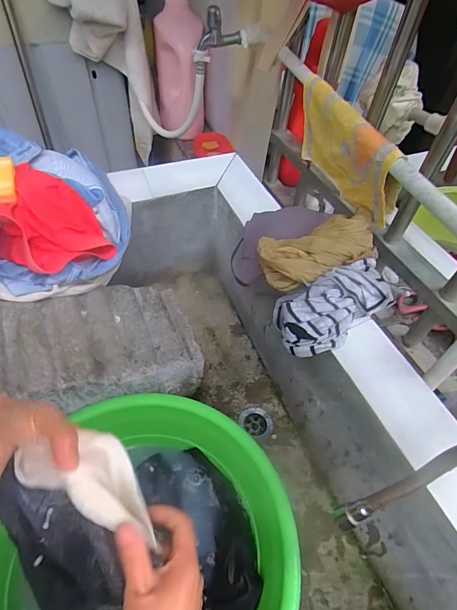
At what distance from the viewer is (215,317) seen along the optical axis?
0.79 meters

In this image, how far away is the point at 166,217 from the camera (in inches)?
27.55

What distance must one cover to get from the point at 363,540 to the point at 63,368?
48.8 cm

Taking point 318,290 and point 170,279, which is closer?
point 318,290

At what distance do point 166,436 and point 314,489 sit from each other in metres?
0.26

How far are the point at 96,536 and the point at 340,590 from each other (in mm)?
398

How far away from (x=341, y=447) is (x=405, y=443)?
13.5 cm

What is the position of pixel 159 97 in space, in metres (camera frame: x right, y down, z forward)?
(-0.202, -0.612, 1.065)

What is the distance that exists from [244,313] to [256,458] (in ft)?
1.05

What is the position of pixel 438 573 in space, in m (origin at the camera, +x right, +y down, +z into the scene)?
(0.226, 0.288, 0.389)

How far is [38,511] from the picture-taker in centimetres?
29.4

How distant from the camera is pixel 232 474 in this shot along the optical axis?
0.53 meters

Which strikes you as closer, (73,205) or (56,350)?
(56,350)

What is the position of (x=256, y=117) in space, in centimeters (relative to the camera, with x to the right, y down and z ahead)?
(7.9, -52.6, 101.6)

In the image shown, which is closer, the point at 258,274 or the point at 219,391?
the point at 258,274

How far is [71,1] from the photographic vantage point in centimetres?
77.6

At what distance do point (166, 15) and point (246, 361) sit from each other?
875 mm

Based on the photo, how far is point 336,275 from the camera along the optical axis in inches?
18.66

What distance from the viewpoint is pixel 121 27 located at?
2.782 ft

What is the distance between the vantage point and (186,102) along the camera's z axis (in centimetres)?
104.7

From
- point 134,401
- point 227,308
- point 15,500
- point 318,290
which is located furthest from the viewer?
point 227,308

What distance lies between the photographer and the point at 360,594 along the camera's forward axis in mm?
503

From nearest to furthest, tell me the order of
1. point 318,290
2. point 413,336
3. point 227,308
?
point 318,290, point 413,336, point 227,308
